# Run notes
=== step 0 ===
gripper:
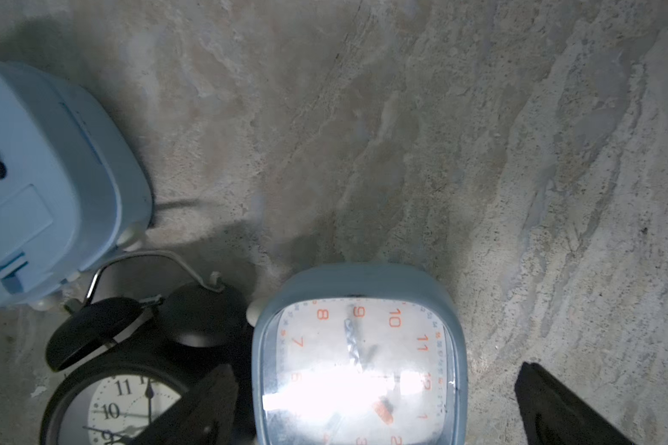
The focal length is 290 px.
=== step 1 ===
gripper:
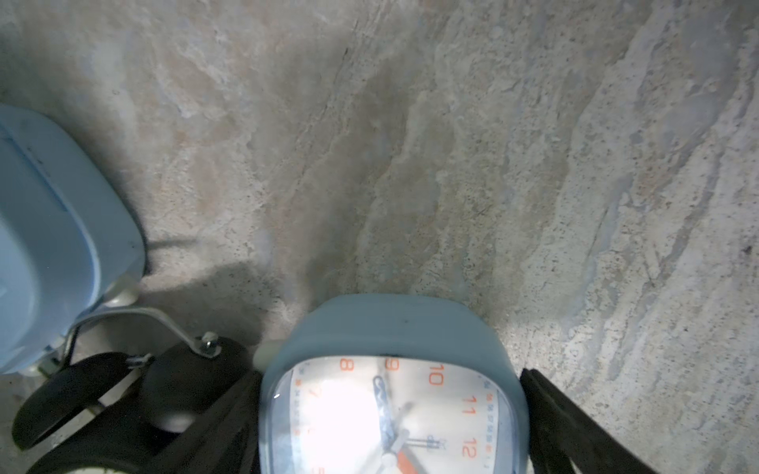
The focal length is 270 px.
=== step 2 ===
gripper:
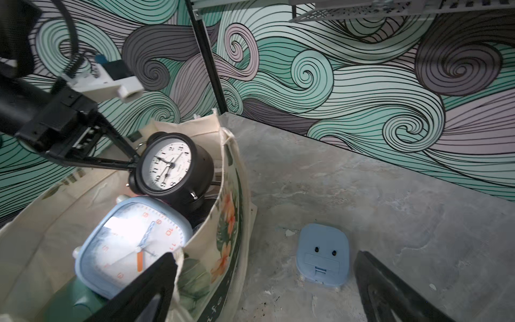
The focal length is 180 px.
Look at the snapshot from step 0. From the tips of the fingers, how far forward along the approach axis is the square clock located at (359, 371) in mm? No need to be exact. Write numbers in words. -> twenty-two millimetres
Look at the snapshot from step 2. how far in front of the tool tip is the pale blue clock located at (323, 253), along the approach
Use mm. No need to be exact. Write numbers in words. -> one hundred fifty-eight millimetres
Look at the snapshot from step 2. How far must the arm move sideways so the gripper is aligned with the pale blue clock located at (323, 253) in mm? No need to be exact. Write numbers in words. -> one hundred eight millimetres to the right
